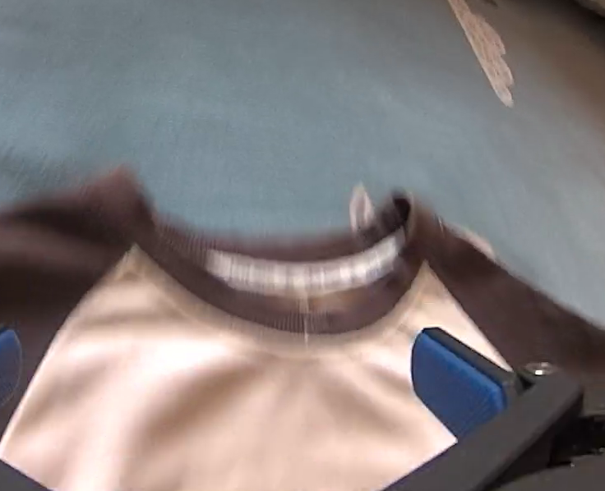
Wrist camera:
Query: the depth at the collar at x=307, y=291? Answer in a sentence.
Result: The range from the camera to the collar at x=307, y=291 is 28.0 centimeters.
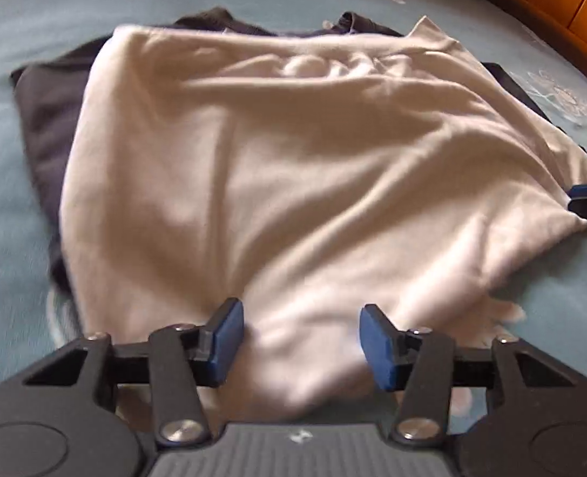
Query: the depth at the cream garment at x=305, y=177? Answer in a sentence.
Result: The range from the camera to the cream garment at x=305, y=177 is 20.0 centimeters.
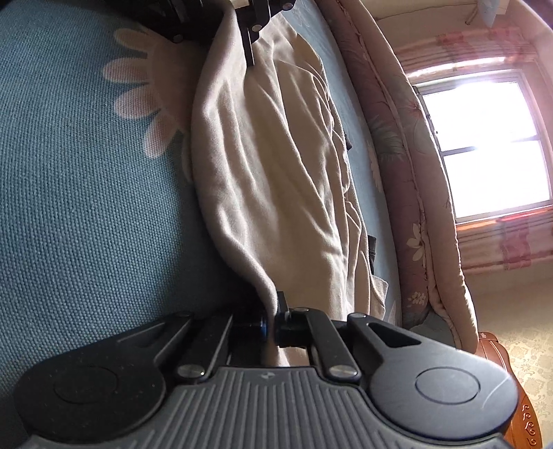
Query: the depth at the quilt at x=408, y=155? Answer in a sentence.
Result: The range from the camera to the quilt at x=408, y=155 is 73.8 centimeters.
